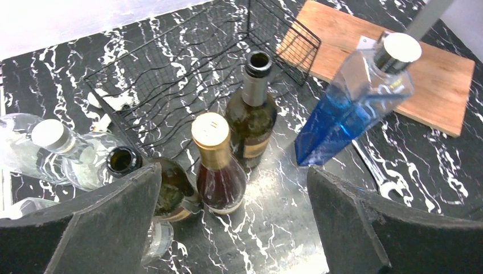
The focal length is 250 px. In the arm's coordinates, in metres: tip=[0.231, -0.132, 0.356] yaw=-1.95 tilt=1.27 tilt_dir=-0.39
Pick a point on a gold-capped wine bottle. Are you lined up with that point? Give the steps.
Gold-capped wine bottle: pixel (218, 165)
Spot straight below the gripper: (231, 218)
Gap right in the picture ~ -0.012 m
Gap up in the picture ~ 0.022 m
Picture right, in the arm's axes = (cos(yaw), sin(yaw)) = (cos(-1.95), sin(-1.95)) = (-0.370, -0.929)
Picture up, in the arm's axes = (-sin(yaw), cos(yaw)) = (0.929, -0.370)
Move = gap right * picture right + gap up * picture up = -0.012 * (-0.370, -0.929) + 0.022 * (0.929, -0.370) = (0.025, 0.003) m
New position = tip + move = (0.231, -0.132) + (0.025, 0.003) = (0.256, -0.129) m
Distance to move = sqrt(0.025**2 + 0.003**2) = 0.025 m
Lined up (within 0.02 m)? 0.025 >= 0.02, so no
